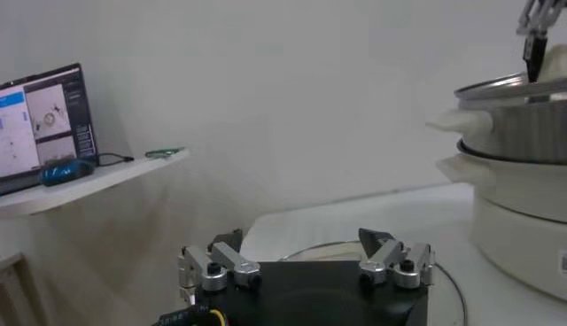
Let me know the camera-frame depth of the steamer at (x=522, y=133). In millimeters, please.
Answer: approx. 272 millimeters
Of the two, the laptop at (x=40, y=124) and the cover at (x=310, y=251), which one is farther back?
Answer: the laptop
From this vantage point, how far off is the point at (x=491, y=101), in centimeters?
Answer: approx. 29.3 centimeters
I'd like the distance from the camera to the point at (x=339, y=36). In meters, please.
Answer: approx. 0.640 meters
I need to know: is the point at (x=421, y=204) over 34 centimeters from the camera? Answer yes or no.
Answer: yes
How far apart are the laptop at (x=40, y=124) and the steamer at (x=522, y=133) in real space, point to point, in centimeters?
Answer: approx. 94.0 centimeters
